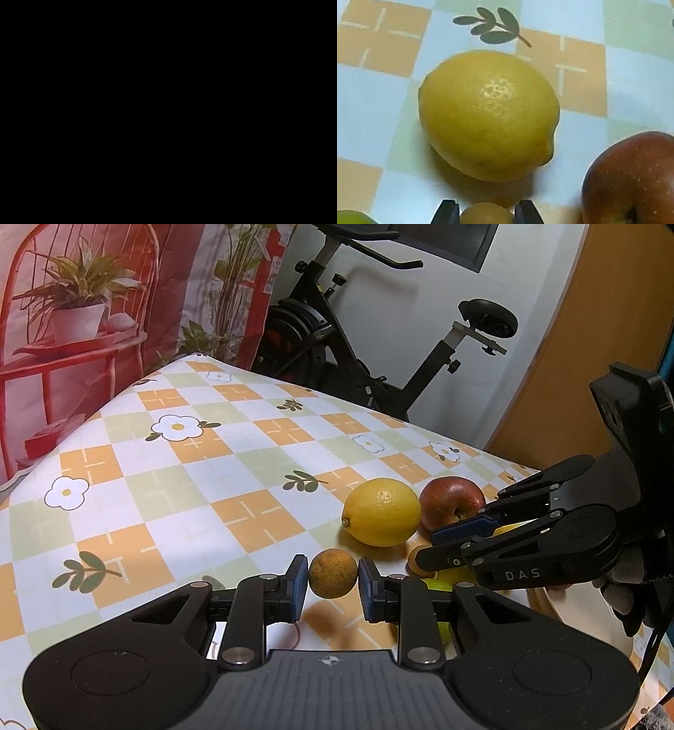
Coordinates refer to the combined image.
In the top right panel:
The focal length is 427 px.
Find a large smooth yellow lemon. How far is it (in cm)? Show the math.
Location: (487, 115)
Edges: (417, 104), (556, 128)
Span in the image = sqrt((556 - 417)**2 + (128 - 104)**2) = 141 px
Real span ~ 5.9 cm
Depth = focal length * real span / span in the image = 427 * 5.9 / 141 = 17.9 cm
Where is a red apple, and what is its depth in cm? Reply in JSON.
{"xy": [656, 188], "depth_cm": 14.4}
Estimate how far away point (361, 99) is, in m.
0.217
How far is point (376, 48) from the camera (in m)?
0.237
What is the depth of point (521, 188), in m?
0.199
